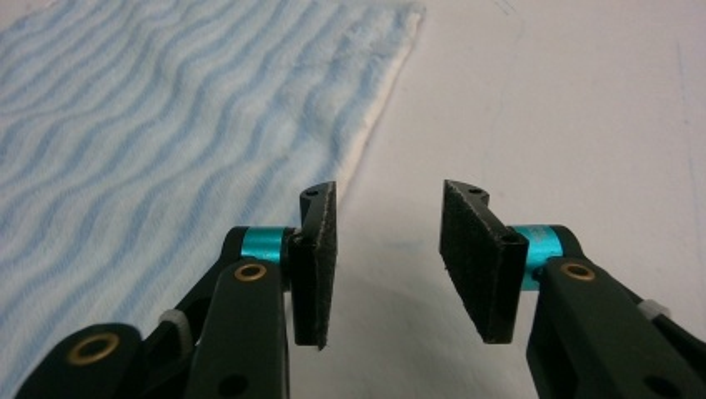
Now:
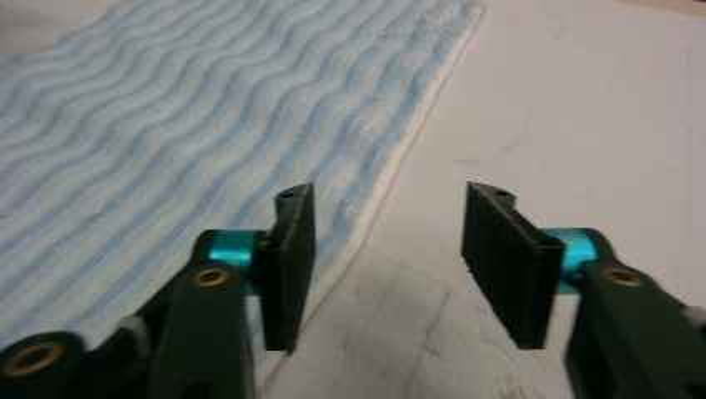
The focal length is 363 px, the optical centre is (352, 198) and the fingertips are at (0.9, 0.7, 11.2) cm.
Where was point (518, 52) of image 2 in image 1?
[467, 70]
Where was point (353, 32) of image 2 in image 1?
[261, 65]
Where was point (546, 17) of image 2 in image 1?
[501, 12]
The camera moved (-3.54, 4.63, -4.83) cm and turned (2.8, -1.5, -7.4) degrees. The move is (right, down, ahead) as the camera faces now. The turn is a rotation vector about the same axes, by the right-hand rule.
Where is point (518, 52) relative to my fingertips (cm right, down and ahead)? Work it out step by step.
In image 1: (467, 70)
Lens distortion: small
Corrected for the turn = (467, 70) rotated by (-2.8, 1.5, 7.4) degrees = (490, 105)
Shift in y = 105 - 52 = 53 px
Pixels from centre = 105 - 198 = -93 px
Depth = (focal length * move down - pixels from centre * move ahead) / shift = (363 * 4.63 - (-93) * (-4.83)) / 53 = (1680.69 - 449.19) / 53 = 1231.5 / 53 = 23.2 cm
Right of the camera ≈ 10.7 cm
Down from the camera ≈ -9.5 cm
Offset = (right, down, depth) - fingertips = (10.7, -9.5, 23.2) - (0.9, 0.7, 11.2) = (9.8, -10.2, 12.0) cm
Between the fingers? no
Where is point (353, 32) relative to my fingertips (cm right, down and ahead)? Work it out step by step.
In image 1: (261, 65)
Lens distortion: small
Corrected for the turn = (261, 65) rotated by (-2.8, 1.5, 7.4) degrees = (289, 76)
Shift in x = 289 - 353 = -64 px
Pixels from centre = 289 - 352 = -63 px
Depth = (focal length * move right - pixels from centre * move ahead) / shift = (363 * (-3.54) - (-63) * (-4.83)) / (-64) = (-1285.02 - 304.29) / (-64) = -1589.31 / (-64) = 24.8 cm
Right of the camera ≈ 0.1 cm
Down from the camera ≈ -11.5 cm
Offset = (right, down, depth) - fingertips = (0.1, -11.5, 24.8) - (0.9, 0.7, 11.2) = (-0.8, -12.2, 13.6) cm
Between the fingers? no
